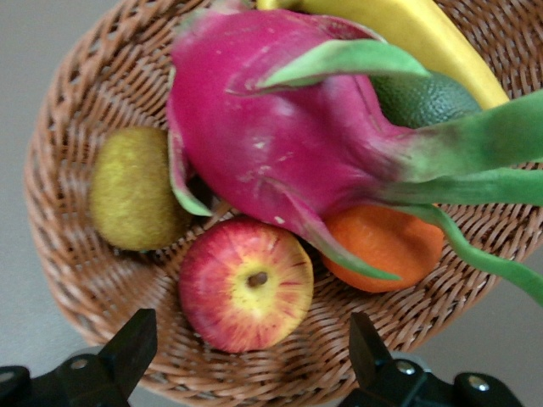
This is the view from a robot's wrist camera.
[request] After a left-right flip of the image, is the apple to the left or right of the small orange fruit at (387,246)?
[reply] Right.
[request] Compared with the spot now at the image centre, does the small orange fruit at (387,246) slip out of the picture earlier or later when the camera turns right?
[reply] Later.
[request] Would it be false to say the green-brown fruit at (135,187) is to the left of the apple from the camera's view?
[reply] No.
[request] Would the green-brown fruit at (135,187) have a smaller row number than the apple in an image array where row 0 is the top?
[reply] Yes.
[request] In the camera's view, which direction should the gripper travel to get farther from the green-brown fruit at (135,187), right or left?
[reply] Right.
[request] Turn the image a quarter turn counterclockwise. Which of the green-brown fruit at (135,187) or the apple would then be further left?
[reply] The green-brown fruit.
